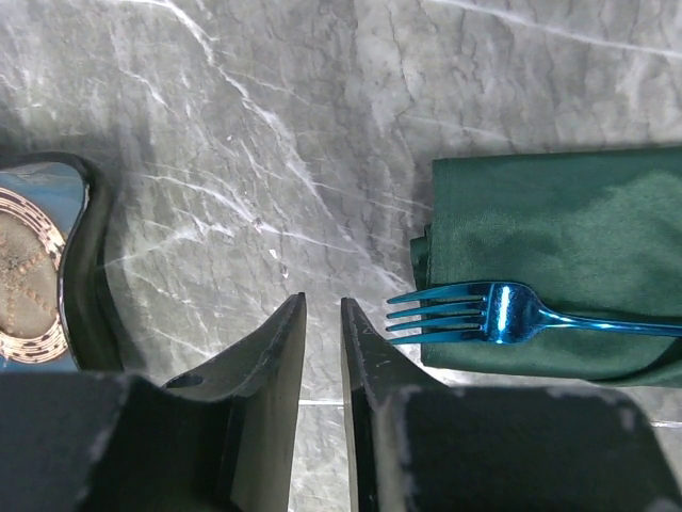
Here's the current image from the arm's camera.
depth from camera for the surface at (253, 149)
7.4 in
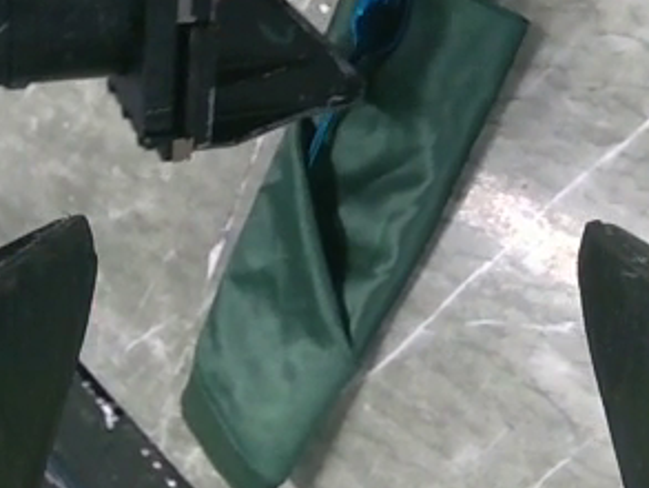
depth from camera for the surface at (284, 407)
15.7 in
